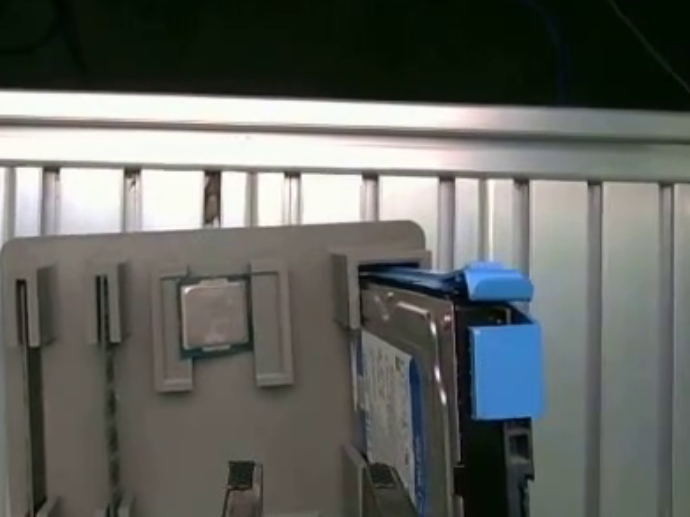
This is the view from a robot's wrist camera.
Q: width of the processor chip? [inches] Answer in JSON.
A: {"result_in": 1.3}
Q: Which is the closer of the two, the grey holder plate or the disk? Answer in JSON.
A: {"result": "disk"}
Q: distance from camera to the processor chip? [inches] Answer in JSON.
A: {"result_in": 13.1}
